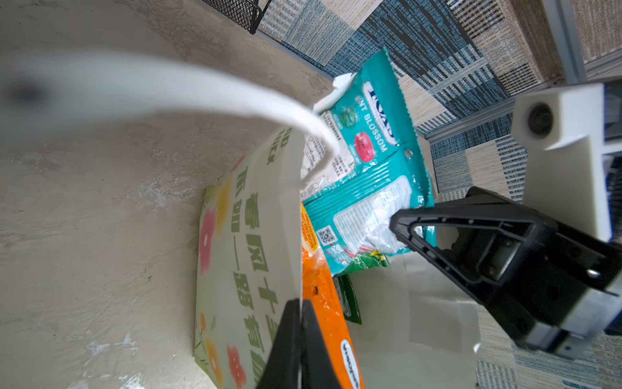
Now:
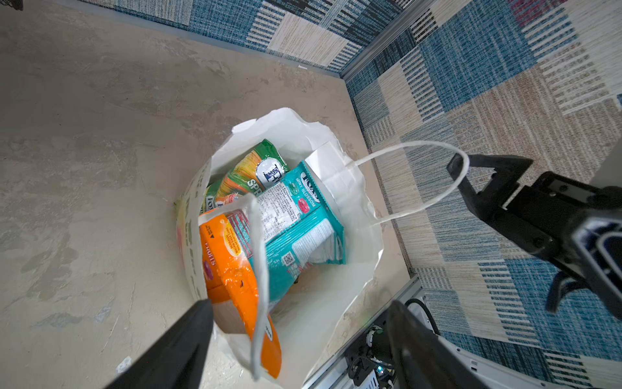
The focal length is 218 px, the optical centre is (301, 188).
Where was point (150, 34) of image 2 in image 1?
[303, 67]
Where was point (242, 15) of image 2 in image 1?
hidden
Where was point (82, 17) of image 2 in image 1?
[266, 44]
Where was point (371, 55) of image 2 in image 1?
[463, 127]
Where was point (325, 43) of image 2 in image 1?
[425, 106]
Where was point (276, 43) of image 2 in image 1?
hidden
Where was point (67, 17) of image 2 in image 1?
[257, 43]
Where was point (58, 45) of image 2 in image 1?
[248, 61]
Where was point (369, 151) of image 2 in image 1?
hidden
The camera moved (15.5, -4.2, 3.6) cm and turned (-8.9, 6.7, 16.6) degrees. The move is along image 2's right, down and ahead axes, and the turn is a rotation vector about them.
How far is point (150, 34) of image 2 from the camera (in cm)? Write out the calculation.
Same point in image 1: (303, 67)
Lens distortion: small, but non-square pixels can throw off triangulation
Depth: about 42.4 cm
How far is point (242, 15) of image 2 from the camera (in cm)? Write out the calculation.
Same point in image 1: hidden, so can't triangulate
Depth: about 51.0 cm
